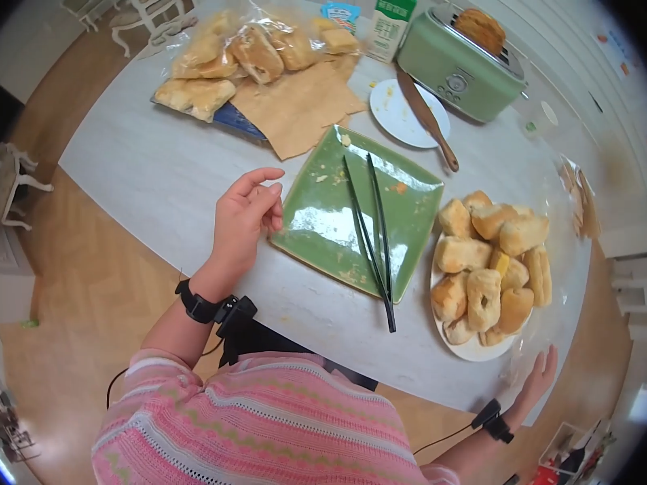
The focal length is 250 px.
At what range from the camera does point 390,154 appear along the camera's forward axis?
1.332 ft

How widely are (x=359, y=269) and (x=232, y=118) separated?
0.346 metres

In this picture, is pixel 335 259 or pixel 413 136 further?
pixel 413 136

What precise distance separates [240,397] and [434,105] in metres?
0.604

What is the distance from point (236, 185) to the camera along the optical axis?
0.897 ft

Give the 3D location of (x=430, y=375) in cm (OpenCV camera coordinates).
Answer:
(20.0, 24.1, 37.8)

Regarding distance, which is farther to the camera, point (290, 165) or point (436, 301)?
point (290, 165)

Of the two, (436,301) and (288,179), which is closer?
(436,301)

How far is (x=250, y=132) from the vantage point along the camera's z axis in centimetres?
38.3

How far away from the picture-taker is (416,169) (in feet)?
1.327

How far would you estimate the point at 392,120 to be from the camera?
433 mm

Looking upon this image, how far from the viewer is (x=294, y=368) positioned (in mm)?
251

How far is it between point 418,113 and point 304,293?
0.416 metres

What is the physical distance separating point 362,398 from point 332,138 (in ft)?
1.300

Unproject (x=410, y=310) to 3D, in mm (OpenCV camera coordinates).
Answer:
(150, 114, 395)

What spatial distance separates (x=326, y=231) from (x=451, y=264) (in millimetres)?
199

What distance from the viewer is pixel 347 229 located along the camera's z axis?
393 mm

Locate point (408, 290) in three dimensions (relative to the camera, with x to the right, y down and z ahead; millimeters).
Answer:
(143, 80, 395)

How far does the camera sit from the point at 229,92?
377 millimetres

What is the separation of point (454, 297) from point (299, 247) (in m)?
0.249

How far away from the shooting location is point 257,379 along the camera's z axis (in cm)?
22.6
